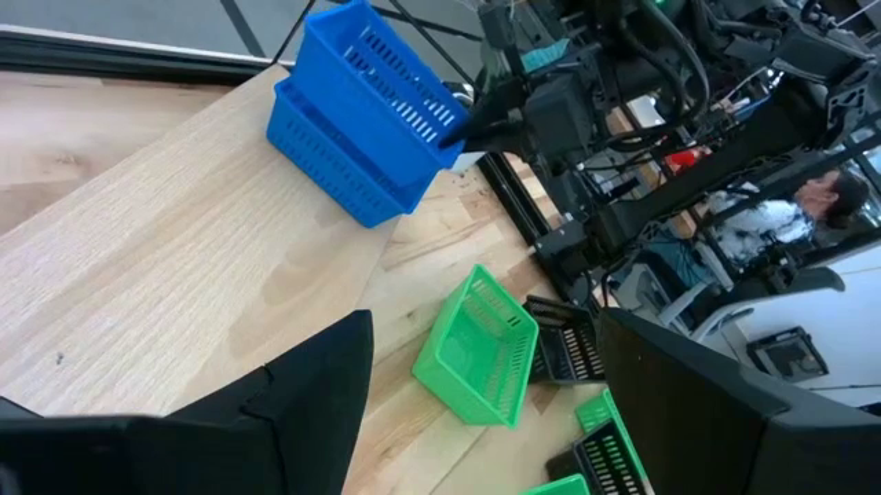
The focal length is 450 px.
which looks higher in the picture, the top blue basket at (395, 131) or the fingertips the top blue basket at (395, 131)
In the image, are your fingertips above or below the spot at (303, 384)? above
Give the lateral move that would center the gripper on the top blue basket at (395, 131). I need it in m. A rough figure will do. left 0.05 m
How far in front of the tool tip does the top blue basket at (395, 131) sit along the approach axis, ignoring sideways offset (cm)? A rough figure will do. about 28 cm
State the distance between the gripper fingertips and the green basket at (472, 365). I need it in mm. about 422 mm
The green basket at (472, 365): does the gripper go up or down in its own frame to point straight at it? down
